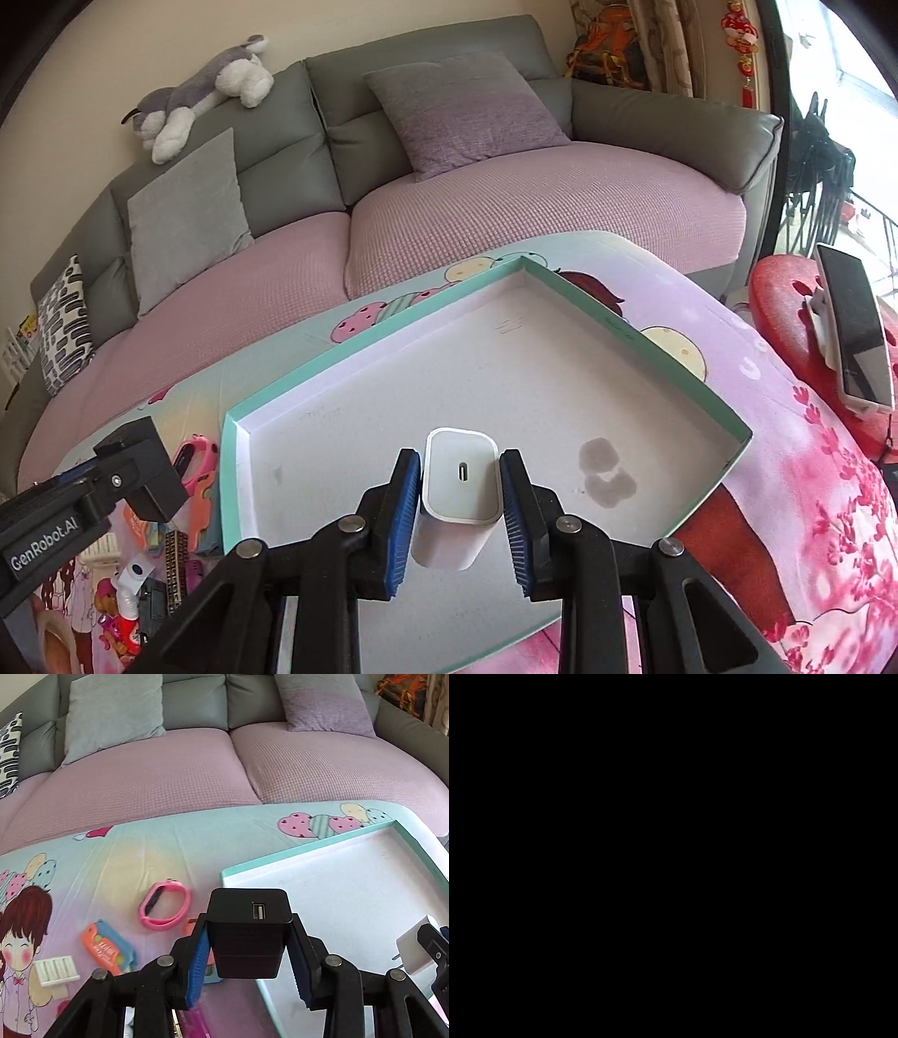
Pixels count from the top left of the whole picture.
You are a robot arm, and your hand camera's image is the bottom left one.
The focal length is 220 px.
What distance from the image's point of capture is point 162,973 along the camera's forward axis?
0.237 feet

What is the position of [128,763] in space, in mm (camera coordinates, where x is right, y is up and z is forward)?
(-257, 243, 514)

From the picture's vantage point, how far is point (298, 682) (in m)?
0.583

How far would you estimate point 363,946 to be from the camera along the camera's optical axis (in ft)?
0.627

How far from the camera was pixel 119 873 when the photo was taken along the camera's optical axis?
281 mm

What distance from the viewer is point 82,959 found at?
0.204m

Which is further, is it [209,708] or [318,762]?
[209,708]

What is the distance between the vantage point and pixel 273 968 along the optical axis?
0.115 meters

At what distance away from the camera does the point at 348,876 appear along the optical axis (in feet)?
0.826

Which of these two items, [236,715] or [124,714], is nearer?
[124,714]

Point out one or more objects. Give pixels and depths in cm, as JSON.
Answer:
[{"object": "pink wristband", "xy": [164, 903], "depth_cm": 25.1}, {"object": "pink comb", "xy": [204, 1033], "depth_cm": 15.4}, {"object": "teal-rimmed white tray", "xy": [320, 845], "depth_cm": 26.1}, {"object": "black charger block", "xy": [249, 932], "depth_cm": 10.6}, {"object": "cartoon cloth", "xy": [175, 838], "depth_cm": 31.8}, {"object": "sofa", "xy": [232, 773], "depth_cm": 47.9}]

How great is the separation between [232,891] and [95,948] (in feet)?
0.595

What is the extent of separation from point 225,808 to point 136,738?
502mm

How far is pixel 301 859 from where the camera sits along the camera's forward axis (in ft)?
0.874

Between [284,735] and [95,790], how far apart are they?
562mm

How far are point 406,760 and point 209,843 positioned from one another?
0.780 meters

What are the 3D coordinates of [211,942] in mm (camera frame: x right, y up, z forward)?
(-8, -45, 111)

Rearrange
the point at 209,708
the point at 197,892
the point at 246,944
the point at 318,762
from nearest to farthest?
1. the point at 246,944
2. the point at 197,892
3. the point at 318,762
4. the point at 209,708
